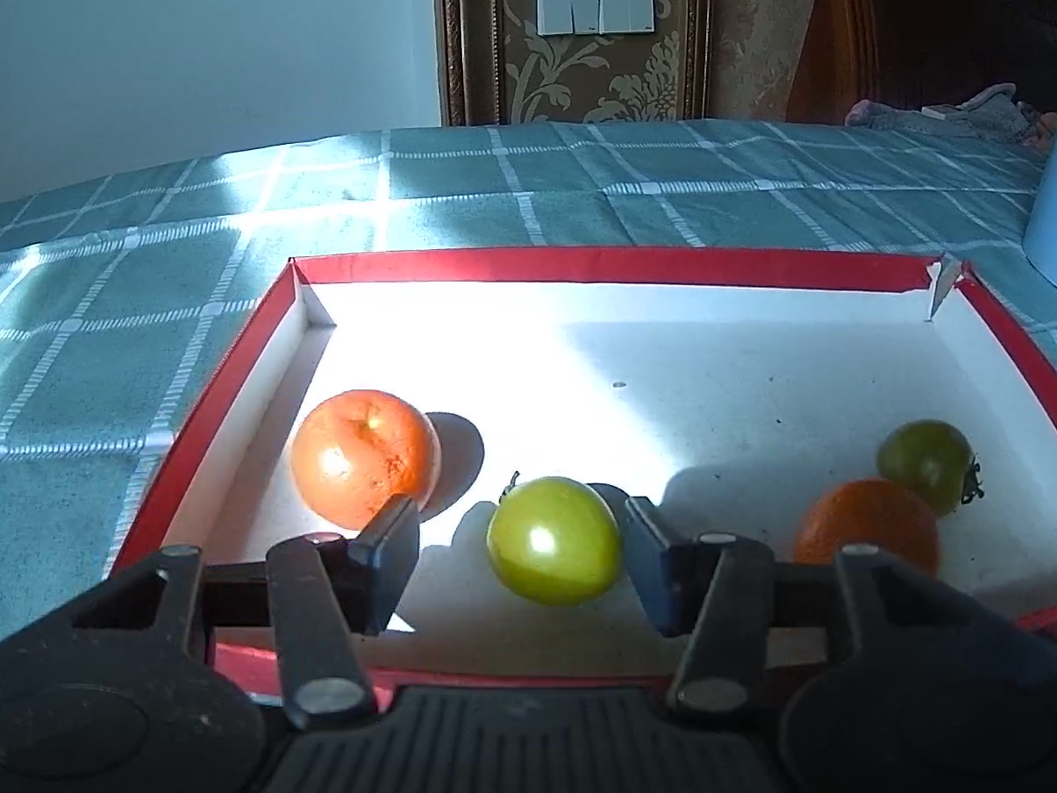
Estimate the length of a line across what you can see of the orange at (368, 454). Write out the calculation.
Real size ≈ 4.5 cm
Edge pixels: (294, 482), (434, 430)
Apparent size = sqrt((434 - 294)^2 + (482 - 430)^2) = 149 px
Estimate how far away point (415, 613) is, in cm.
17.2
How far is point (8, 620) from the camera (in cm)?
15.4
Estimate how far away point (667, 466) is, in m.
0.218
